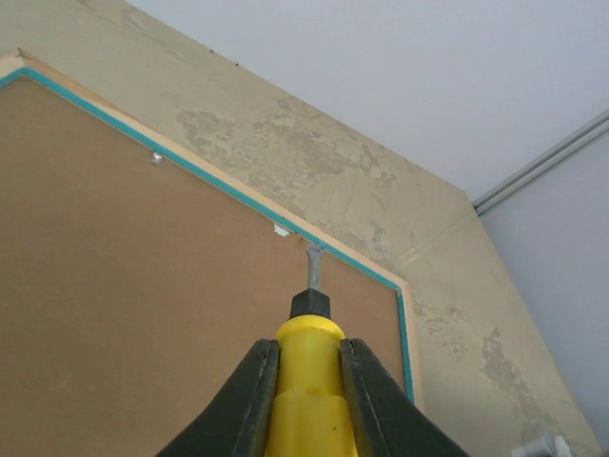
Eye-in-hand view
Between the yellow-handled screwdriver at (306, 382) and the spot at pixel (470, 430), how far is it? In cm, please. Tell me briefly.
Around 39.1 cm.
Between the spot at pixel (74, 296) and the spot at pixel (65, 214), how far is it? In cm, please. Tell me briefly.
Around 6.2 cm.
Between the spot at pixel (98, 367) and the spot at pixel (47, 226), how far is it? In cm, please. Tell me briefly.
Around 10.1 cm.
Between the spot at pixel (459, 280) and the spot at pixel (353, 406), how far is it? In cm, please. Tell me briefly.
Around 54.4 cm.
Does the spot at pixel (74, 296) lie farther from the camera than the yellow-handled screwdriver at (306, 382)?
Yes.
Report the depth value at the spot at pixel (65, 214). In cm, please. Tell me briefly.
Roughly 25.5 cm.
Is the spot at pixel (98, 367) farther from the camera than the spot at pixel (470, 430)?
No.
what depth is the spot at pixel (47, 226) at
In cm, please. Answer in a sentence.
It's about 24.4 cm away.
